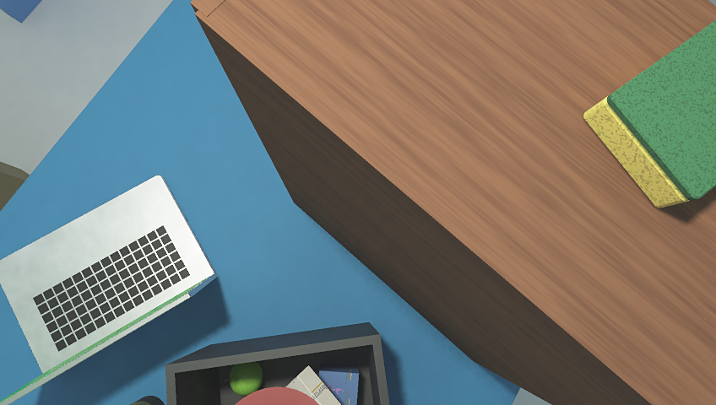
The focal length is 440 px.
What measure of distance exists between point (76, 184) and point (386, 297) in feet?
2.126

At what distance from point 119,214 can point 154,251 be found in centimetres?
10.1

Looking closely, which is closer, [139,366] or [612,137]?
[612,137]

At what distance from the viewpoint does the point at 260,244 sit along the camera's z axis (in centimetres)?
86.2

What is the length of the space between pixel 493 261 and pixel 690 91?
142mm

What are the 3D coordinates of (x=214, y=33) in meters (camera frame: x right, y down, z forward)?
(-0.089, -0.105, 0.273)

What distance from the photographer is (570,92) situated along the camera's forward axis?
10.71 inches

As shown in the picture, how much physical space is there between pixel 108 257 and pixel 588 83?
33.41 inches

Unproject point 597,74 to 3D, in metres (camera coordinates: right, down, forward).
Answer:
(0.149, -0.080, 0.275)

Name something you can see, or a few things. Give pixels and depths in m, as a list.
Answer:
- laptop [102,278]: 0.825 m

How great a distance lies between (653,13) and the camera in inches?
11.23

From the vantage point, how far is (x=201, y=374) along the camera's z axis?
0.715 m

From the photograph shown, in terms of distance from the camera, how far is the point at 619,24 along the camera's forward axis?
0.927 feet

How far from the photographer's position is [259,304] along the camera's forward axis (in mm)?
841

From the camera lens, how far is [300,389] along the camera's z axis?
683mm

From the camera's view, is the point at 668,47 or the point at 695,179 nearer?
the point at 695,179

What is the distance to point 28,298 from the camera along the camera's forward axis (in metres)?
0.813

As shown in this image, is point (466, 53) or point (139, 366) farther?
point (139, 366)
